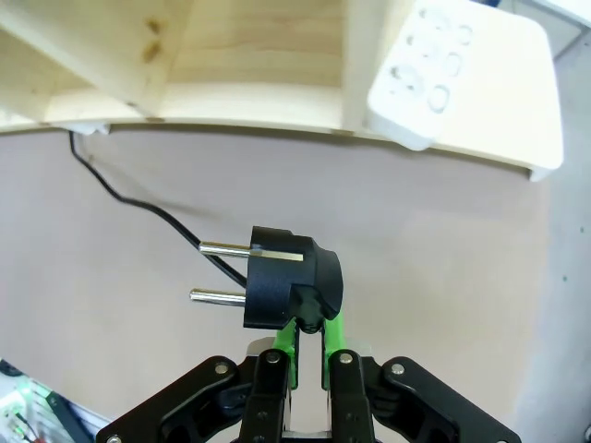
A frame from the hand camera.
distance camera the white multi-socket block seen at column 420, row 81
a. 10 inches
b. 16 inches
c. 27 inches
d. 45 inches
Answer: a
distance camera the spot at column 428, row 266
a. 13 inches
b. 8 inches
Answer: a
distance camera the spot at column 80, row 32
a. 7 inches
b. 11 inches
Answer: a
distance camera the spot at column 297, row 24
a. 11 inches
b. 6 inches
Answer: a
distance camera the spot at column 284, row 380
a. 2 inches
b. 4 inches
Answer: b
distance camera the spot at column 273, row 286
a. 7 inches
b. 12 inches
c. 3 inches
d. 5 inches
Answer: d
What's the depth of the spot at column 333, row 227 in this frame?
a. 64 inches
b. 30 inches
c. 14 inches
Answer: c
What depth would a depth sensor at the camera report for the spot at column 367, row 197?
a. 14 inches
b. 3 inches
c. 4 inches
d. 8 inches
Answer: a
